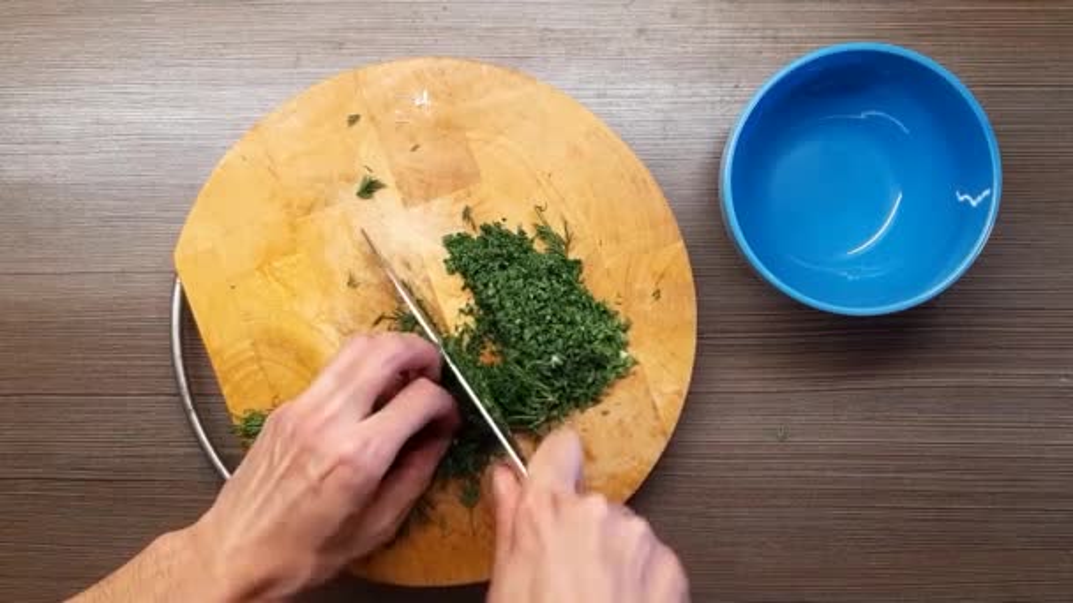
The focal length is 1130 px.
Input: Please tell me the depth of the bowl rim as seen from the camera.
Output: about 61.8 cm
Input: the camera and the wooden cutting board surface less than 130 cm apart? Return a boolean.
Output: true
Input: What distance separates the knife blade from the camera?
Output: about 59.0 cm
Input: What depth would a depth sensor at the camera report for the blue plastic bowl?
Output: about 66.0 cm
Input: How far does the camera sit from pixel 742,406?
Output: about 67.1 cm
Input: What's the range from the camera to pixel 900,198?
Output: about 66.2 cm
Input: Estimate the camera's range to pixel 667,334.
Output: about 61.3 cm
